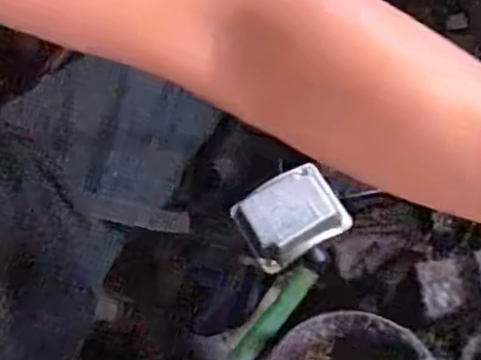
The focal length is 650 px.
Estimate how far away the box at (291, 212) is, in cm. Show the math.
Edges: (246, 244), (335, 192)
Actual size ≈ 8.9 cm
Size in the image = √((335 − 246)² + (244 − 192)²) = 103 px
Depth = focal length × actual size / size in the image = 650 × 8.9 / 103 = 56.2 cm
